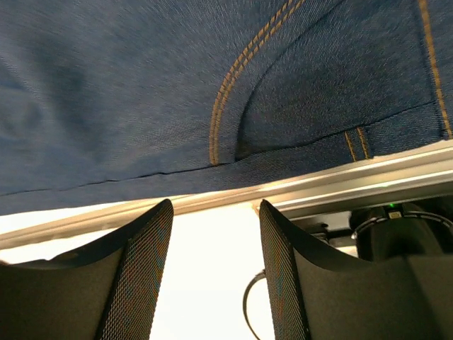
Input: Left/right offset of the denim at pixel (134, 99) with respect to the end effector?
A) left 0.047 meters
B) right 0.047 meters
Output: A
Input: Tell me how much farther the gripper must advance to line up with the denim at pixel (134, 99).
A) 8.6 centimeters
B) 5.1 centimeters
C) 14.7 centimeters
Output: B
